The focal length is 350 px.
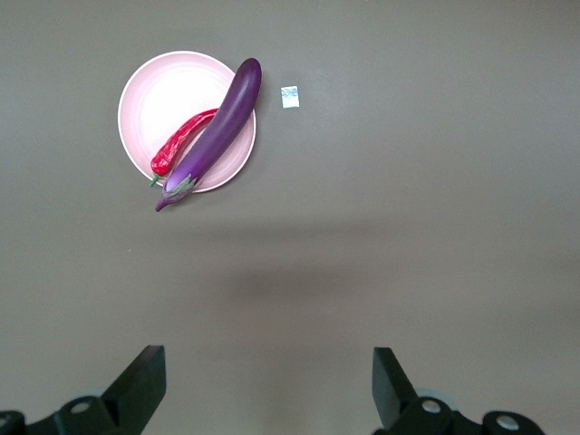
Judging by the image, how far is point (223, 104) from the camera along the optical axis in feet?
1.554

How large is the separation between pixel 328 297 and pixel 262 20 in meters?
0.438

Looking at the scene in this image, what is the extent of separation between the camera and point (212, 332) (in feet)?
1.952

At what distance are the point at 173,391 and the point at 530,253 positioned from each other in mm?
655

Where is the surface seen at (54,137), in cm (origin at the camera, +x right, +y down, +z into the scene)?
(-36.3, -12.8, 53.1)

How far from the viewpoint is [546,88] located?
52.8 centimetres

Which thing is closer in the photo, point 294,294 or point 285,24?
point 285,24

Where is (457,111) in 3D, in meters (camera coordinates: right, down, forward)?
(0.251, -0.169, 0.532)

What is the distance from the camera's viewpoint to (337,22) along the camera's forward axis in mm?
506

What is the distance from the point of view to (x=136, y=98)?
1.668 feet

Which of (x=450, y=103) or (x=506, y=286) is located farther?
(x=506, y=286)

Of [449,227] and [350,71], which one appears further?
[449,227]

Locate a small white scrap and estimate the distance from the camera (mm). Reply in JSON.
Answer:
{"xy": [291, 96], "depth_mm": 525}

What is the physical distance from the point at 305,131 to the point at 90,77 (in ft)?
1.081

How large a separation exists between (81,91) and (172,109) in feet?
0.456

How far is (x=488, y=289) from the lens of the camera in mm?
588

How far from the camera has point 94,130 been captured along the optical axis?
0.530m

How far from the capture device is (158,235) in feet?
1.845
